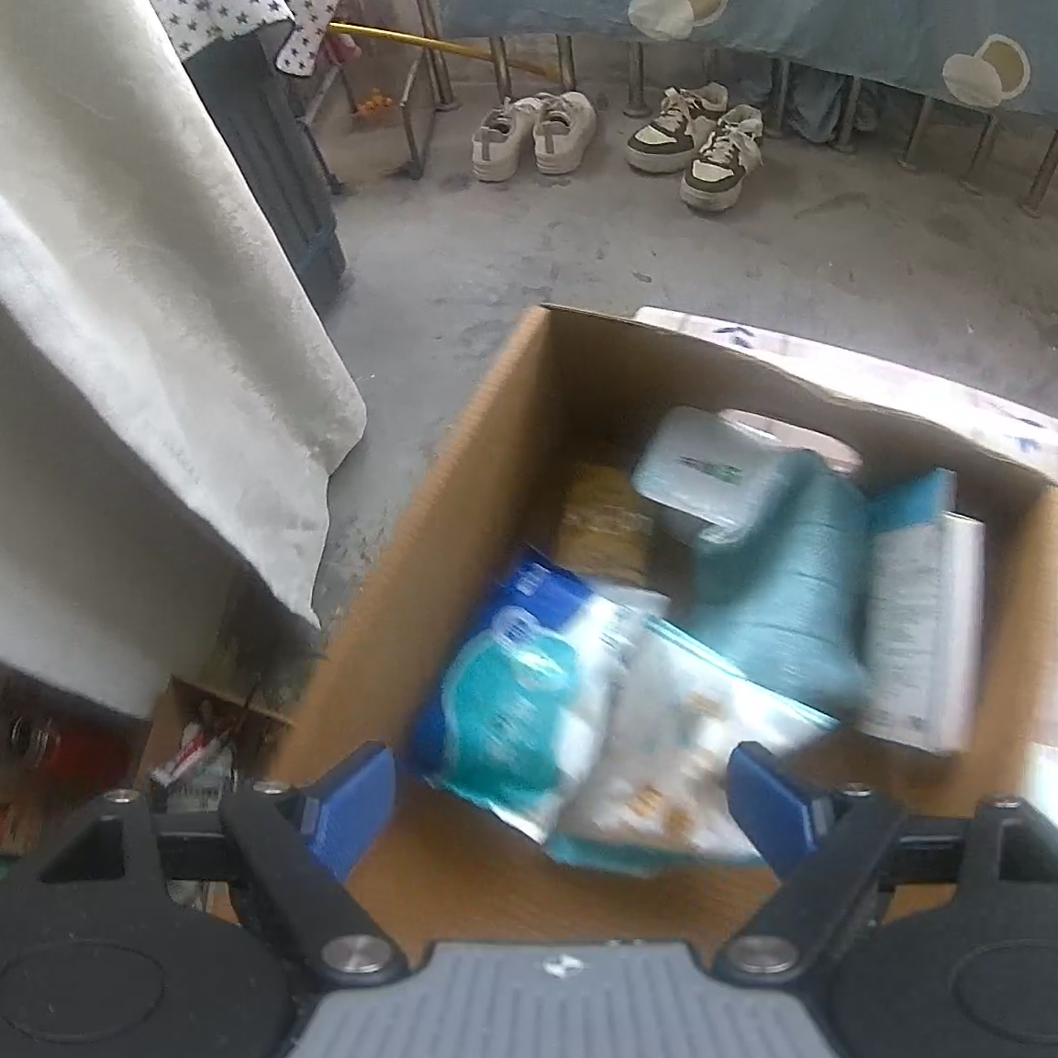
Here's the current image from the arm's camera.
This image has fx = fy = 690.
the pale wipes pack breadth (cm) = 7
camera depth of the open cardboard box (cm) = 32
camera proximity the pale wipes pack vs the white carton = white carton
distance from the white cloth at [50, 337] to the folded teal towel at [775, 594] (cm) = 53
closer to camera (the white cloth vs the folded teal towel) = folded teal towel
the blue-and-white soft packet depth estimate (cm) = 32
